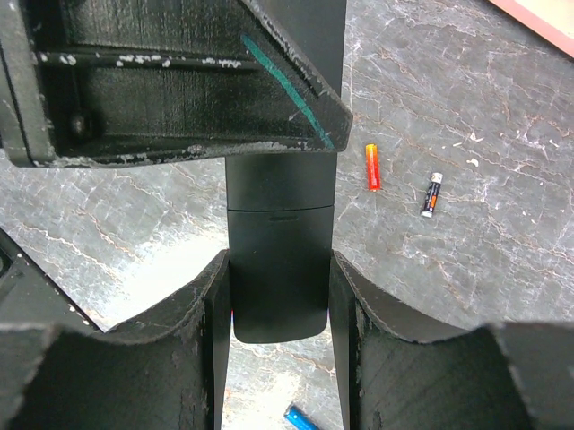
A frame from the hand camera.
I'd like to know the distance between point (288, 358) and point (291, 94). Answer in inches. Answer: 10.7
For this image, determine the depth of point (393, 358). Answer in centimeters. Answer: 6.1
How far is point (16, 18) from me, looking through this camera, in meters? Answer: 0.064
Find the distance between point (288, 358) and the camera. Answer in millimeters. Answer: 314
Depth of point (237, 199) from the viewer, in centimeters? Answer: 11.7
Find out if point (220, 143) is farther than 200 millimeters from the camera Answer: No.
